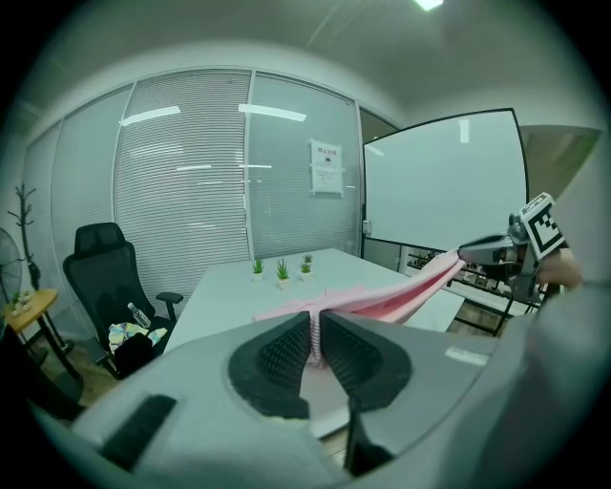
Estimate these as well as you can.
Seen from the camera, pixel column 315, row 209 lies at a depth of 1231 mm.
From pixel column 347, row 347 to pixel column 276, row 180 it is 1145 mm.
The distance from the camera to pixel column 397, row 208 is 1001 mm.
